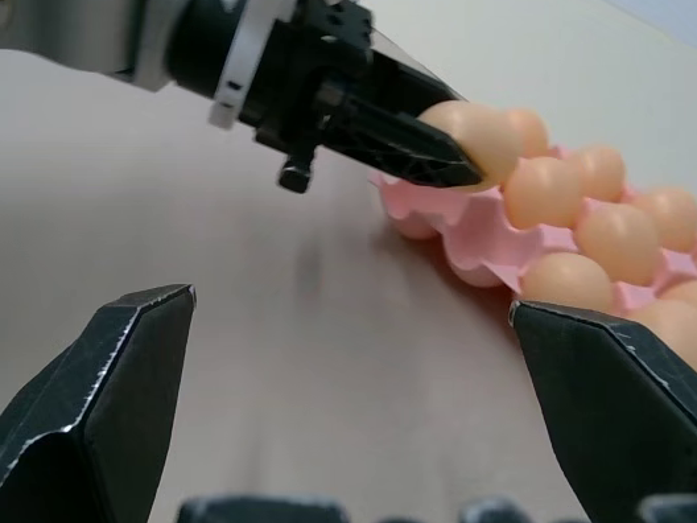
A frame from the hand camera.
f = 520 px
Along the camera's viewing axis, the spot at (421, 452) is 208 mm out.
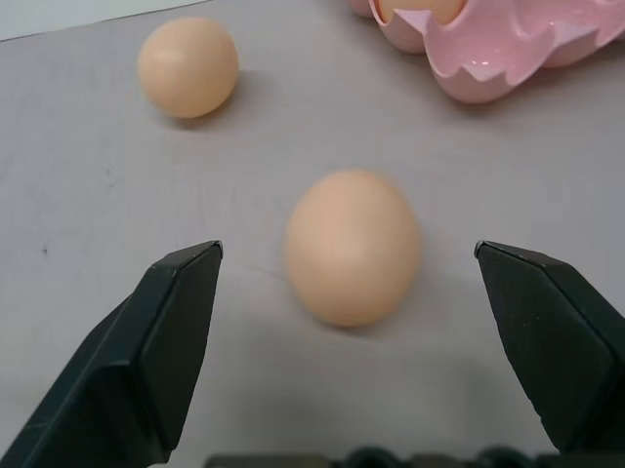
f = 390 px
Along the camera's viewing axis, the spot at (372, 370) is 113 mm out.
